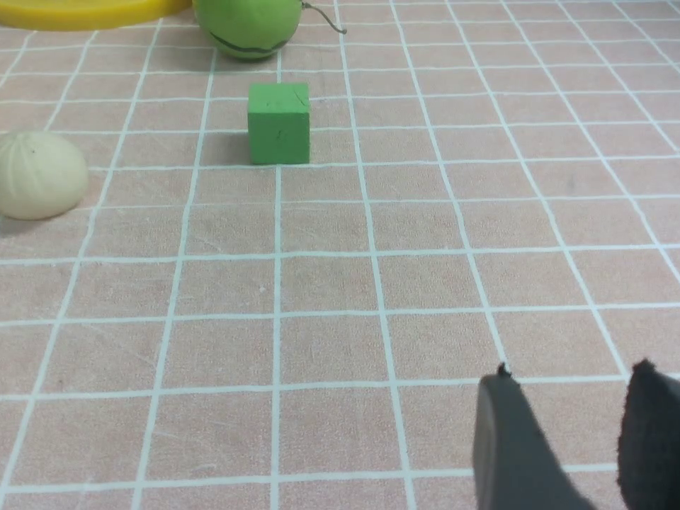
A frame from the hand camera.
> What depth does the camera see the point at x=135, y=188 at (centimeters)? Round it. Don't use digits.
thirty-six centimetres
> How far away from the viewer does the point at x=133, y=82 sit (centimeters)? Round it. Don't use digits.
forty-five centimetres
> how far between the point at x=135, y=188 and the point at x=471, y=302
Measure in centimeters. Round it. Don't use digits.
nineteen centimetres
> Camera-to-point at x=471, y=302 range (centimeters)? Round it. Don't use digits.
thirty centimetres
